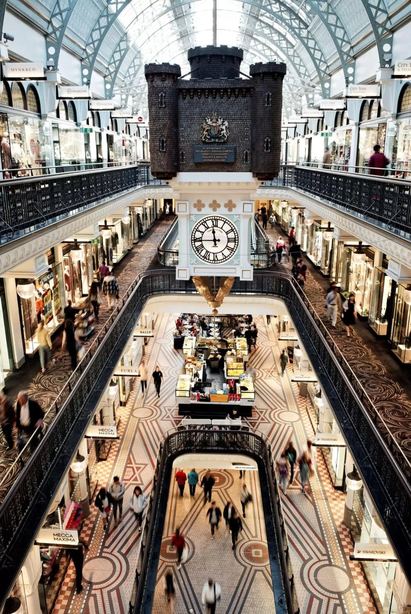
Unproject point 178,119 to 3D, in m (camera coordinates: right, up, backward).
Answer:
(-0.62, 4.42, -11.35)

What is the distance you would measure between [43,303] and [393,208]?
373 inches

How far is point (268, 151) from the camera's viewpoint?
440 inches

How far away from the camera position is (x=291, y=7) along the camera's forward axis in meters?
29.1

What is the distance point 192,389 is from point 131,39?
23.9 m

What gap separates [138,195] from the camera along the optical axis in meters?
22.2

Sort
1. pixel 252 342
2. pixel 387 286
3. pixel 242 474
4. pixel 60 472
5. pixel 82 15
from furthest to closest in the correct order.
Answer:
pixel 252 342 → pixel 82 15 → pixel 242 474 → pixel 387 286 → pixel 60 472

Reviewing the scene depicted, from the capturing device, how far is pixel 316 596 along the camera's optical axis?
1075cm

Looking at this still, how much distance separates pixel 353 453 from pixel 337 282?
39.8 ft

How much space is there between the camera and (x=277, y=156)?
1128 cm

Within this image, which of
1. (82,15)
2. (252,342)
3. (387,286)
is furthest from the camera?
(252,342)

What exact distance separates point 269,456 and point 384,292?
19.3 ft

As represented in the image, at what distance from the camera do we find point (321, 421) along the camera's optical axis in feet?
52.2

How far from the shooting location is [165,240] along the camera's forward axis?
2494 cm

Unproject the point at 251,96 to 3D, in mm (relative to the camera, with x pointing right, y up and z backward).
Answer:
(1075, 4870, -11180)

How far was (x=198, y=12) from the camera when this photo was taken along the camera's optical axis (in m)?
37.0

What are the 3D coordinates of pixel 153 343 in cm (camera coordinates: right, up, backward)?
(-288, -199, -2655)

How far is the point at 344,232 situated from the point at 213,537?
32.9 feet

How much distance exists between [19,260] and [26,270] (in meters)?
2.14

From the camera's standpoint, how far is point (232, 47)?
450 inches

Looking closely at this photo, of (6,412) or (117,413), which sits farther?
(117,413)

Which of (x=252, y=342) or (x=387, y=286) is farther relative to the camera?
(x=252, y=342)
